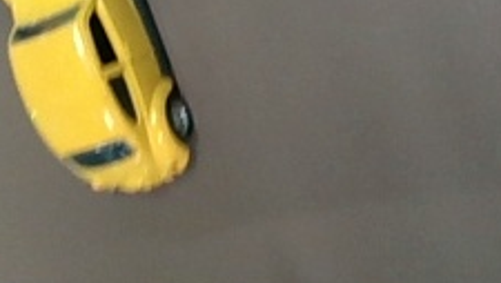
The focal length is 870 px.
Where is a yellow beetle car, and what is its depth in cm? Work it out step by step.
Position in the image: (107, 110)
Edges: (18, 83), (156, 31)
Size in the image = √((156 - 18)² + (83 - 31)²) = 147 px
True size ≈ 5.1 cm
Distance = focal length · true size / size in the image = 870 · 5.1 / 147 = 30.2 cm
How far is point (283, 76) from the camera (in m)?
0.31
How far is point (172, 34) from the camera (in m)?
0.32
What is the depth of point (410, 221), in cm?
31.0
